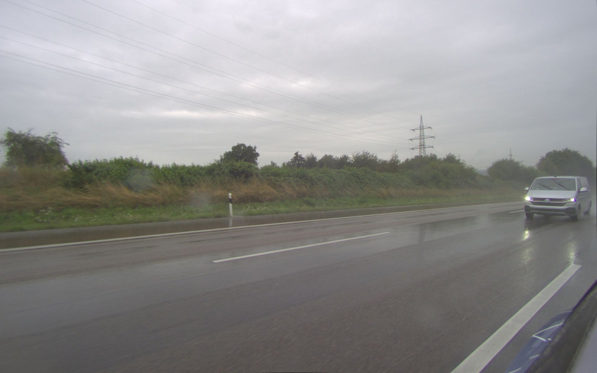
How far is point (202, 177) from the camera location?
1945cm

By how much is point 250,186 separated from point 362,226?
11.0 m

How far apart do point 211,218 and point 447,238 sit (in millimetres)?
9718

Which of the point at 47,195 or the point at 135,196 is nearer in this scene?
the point at 47,195

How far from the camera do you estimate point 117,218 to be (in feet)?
39.3

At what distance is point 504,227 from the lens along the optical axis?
10.5m

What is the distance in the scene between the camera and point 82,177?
14877 millimetres

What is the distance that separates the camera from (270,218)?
778 inches

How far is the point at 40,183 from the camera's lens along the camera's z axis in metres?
14.3

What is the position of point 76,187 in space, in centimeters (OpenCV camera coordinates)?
(-1041, 20, 1478)

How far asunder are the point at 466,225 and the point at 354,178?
17572mm

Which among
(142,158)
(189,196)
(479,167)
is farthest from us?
(479,167)

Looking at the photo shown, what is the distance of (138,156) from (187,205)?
519cm

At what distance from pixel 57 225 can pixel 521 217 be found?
18.0 m

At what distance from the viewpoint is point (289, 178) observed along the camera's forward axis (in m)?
23.5

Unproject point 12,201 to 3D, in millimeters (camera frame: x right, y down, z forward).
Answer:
(-11130, 710, 12204)

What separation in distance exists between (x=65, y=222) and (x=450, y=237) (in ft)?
41.6

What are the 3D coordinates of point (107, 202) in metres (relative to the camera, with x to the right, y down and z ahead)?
(-8.59, 0.87, 14.14)

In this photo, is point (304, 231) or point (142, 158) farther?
point (142, 158)

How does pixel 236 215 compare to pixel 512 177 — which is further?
pixel 512 177

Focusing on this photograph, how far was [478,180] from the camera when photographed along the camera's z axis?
48.8 meters

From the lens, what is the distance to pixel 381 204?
22.6 m

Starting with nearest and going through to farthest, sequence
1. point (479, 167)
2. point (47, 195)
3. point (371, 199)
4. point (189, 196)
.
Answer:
1. point (47, 195)
2. point (189, 196)
3. point (371, 199)
4. point (479, 167)
